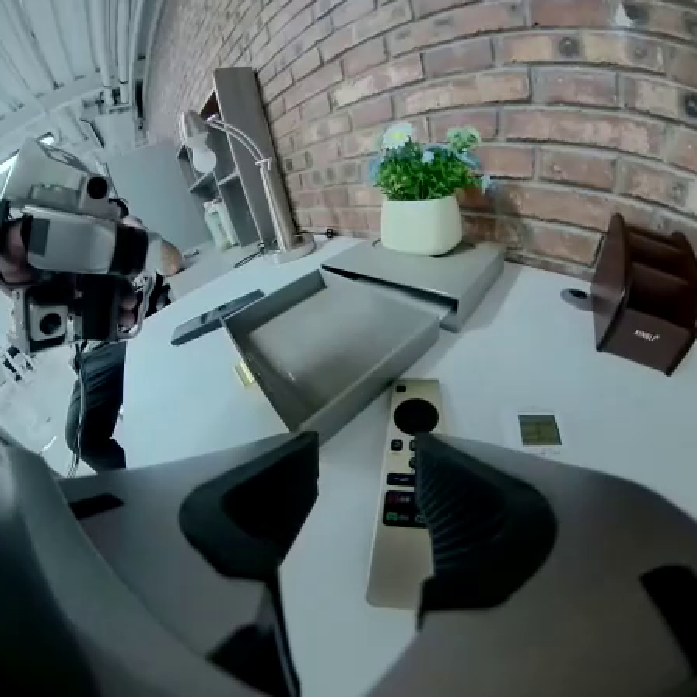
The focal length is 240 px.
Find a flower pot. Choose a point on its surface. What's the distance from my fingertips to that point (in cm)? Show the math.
Where the fingertips would meet: at (347, 434), depth ≈ 10.7 cm
Flower pot: at (420, 223), depth ≈ 30.9 cm
Ahead = object depth − fingertip depth = 30.9 − 10.7 = 20.2 cm
Right of the fingertips ≈ 8.8 cm
Down from the fingertips ≈ -19.2 cm
Straight-line distance = √(ahead² + right² + down²) = √(20.2² + 8.8² + (-19.2)²) = 29.2 cm
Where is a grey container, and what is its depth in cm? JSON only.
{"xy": [325, 338], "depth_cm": 29.2}
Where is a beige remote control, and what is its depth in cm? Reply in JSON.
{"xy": [394, 540], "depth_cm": 10.8}
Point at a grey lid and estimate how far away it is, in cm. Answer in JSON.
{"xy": [456, 276], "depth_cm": 27.4}
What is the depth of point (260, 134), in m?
0.585
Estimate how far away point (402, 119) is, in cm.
35.9
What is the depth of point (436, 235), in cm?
31.0
